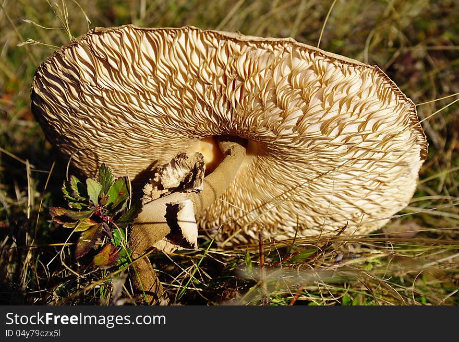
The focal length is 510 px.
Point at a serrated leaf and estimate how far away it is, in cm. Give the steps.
Pixel: (70, 213)
Edges: (49, 211), (92, 214)
Size in the image = √((92 - 49)² + (214 - 211)²) = 43 px
Physical size ≈ 1.8 cm
Depth = focal length · physical size / size in the image = 510 · 1.8 / 43 = 21.3 cm
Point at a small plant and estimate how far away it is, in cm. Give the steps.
Pixel: (98, 215)
Edges: (89, 178), (110, 267)
Size in the image = √((110 - 89)² + (267 - 178)²) = 91 px
Physical size ≈ 3.9 cm
Depth = focal length · physical size / size in the image = 510 · 3.9 / 91 = 21.9 cm
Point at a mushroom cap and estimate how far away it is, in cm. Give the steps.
Pixel: (247, 97)
Edges: (37, 75), (419, 166)
Size in the image = √((419 - 37)² + (166 - 75)²) = 393 px
Physical size ≈ 15.6 cm
Depth = focal length · physical size / size in the image = 510 · 15.6 / 393 = 20.2 cm
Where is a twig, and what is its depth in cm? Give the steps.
Pixel: (262, 270)
Edges: (260, 230), (265, 305)
Size in the image = √((265 - 260)² + (305 - 230)²) = 75 px
Physical size ≈ 3.1 cm
Depth = focal length · physical size / size in the image = 510 · 3.1 / 75 = 21.1 cm
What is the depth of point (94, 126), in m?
0.214
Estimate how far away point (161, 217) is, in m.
0.227
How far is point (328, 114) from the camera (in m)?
0.192
